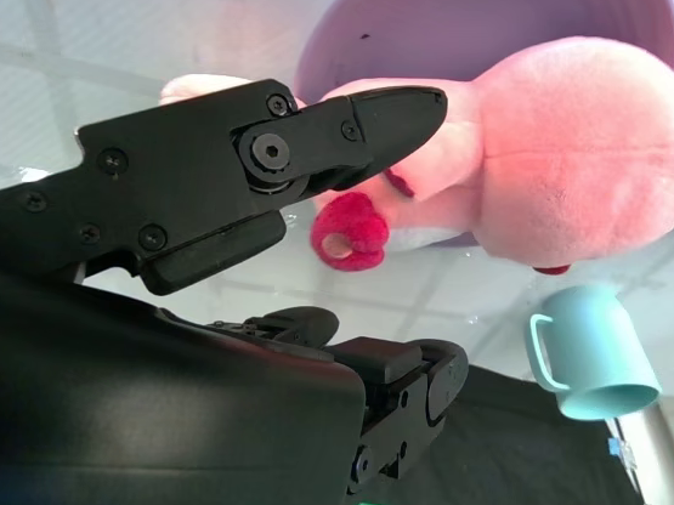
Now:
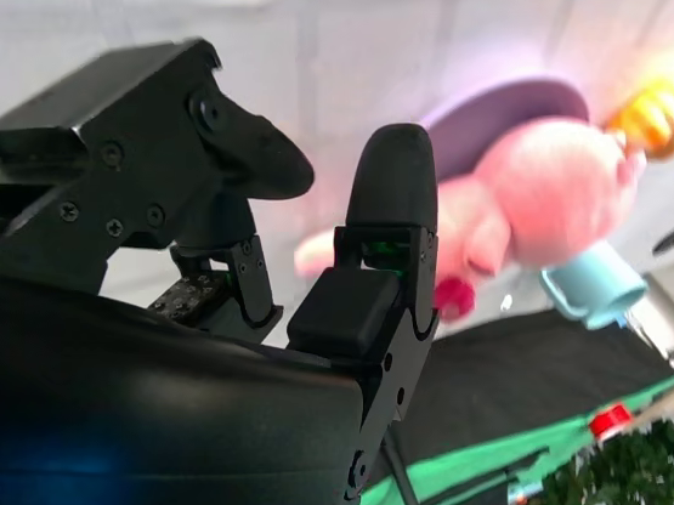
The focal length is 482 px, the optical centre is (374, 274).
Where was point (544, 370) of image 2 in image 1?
[504, 461]
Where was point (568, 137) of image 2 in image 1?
[629, 55]
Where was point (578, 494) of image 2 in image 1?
out of view
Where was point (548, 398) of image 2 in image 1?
[494, 494]
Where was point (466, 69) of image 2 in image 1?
out of view
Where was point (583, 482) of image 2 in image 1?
out of view
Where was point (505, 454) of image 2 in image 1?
out of view
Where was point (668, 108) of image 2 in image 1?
out of view
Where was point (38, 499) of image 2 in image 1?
on the gripper
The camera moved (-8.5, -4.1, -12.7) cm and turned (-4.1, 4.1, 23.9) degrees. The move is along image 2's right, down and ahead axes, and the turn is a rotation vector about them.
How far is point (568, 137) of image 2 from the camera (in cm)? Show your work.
In image 1: (629, 55)
Lens distortion: small
With the camera's turn undone = (629, 55) rotated by (4.1, -4.1, -23.9) degrees = (479, -61)
Shift in y = -61 - 137 = -198 px
Pixels from centre = -61 - 274 = -335 px
Depth = (focal length * move down - pixels from centre * move ahead) / shift = (482 * (-4.1) - (-335) * (-12.7)) / (-198) = (-1976.2 - 4254.5) / (-198) = -6230.7 / (-198) = 31.5 cm
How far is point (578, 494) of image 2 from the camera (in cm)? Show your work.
In image 1: out of view, so can't triangulate
Depth by eye: about 359.7 cm
